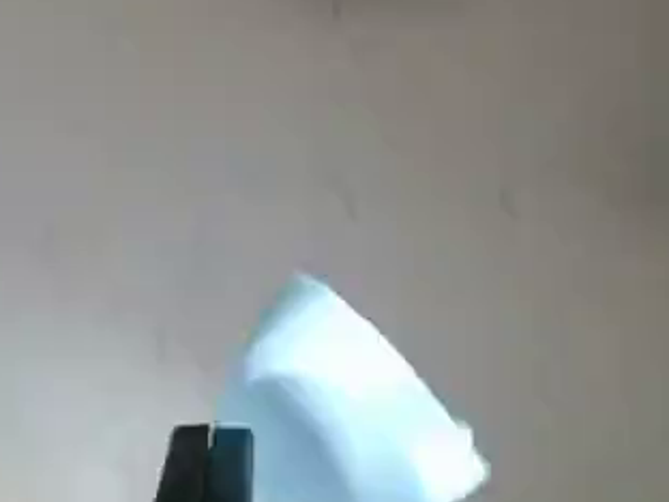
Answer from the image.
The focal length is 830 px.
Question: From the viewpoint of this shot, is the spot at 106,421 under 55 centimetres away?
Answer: Yes.

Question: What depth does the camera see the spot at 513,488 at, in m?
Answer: Approx. 0.339 metres.

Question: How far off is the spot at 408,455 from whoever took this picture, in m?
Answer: Approx. 0.182 metres.

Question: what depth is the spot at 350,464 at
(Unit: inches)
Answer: Approx. 7.0 inches.

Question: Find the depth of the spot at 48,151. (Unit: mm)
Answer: Approx. 261 millimetres.

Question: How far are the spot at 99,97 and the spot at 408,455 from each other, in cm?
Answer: Approx. 14.9 centimetres.

